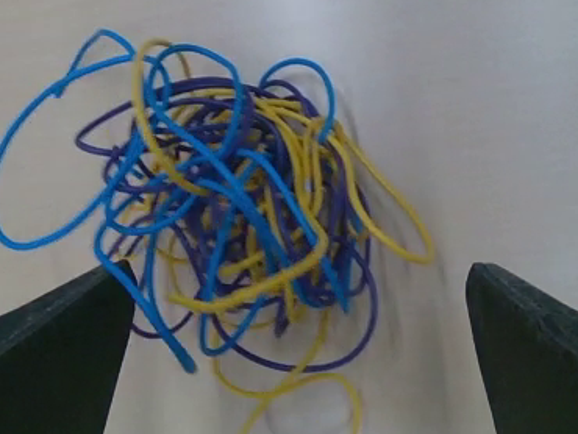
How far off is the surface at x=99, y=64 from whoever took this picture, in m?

0.211 meters.

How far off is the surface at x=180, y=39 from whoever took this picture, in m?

0.208 meters.

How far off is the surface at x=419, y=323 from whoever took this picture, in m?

0.194 meters.

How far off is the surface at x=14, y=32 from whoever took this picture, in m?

0.219 meters.

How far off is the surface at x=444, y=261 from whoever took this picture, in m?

0.192 meters.

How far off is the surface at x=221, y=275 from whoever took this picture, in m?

0.176 meters.

